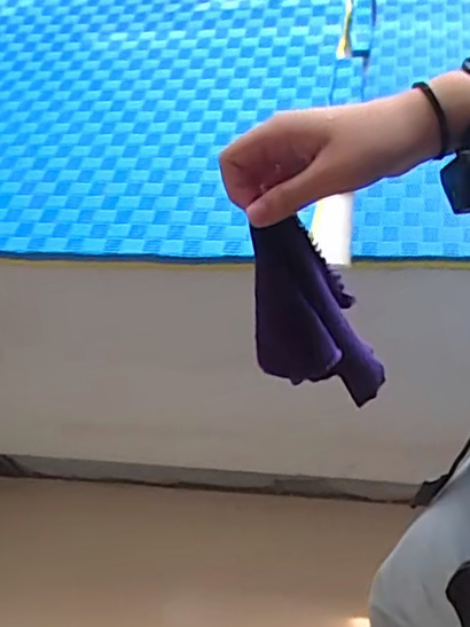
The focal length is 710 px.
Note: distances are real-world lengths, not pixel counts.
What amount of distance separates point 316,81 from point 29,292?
0.481 m

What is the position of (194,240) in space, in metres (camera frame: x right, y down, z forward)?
(-0.046, -0.086, 0.839)

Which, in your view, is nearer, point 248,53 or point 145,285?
point 145,285

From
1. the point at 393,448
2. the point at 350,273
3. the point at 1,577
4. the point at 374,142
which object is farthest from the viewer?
the point at 1,577

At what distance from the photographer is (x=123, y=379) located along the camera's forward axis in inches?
42.18

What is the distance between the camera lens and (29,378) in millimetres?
1138

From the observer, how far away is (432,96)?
1.271 feet

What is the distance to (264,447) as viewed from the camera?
3.826ft

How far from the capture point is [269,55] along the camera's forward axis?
104.0cm

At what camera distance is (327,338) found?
1.619 feet

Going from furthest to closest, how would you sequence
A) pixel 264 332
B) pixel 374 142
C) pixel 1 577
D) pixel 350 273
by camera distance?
pixel 1 577, pixel 350 273, pixel 264 332, pixel 374 142

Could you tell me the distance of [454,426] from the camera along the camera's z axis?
37.78 inches

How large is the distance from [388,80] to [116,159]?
377 millimetres

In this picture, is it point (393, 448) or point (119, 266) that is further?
point (393, 448)

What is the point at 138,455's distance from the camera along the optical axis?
129.6 centimetres

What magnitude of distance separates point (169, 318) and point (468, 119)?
0.594m

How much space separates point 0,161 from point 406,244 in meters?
0.562

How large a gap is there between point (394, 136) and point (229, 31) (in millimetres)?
771

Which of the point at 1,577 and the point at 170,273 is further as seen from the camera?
the point at 1,577

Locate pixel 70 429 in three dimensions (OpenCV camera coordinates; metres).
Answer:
(-0.280, 0.200, 1.259)

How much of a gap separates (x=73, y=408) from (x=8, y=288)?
0.998 ft

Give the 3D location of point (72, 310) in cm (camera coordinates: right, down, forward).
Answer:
(-21.1, -0.5, 95.9)

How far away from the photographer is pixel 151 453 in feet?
4.188
